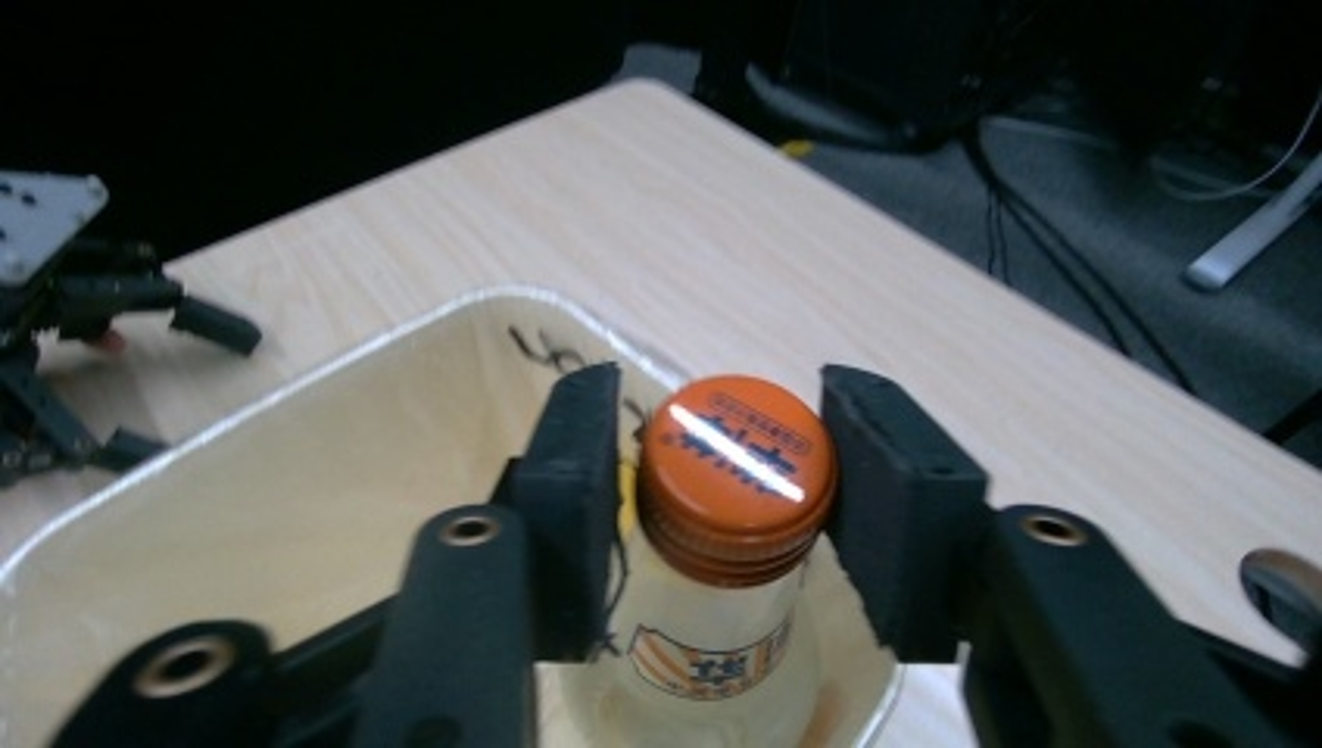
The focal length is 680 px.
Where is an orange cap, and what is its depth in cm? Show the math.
Position in the image: (737, 472)
Opposite edges: (737, 378), (737, 584)
Size in pixels = 584 - 378 = 206 px
Actual size: about 2.8 cm
Depth = focal length * actual size / size in pixels = 680 * 2.8 / 206 = 9.2 cm
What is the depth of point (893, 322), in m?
0.41
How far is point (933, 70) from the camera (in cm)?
152.4
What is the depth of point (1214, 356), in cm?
125.4
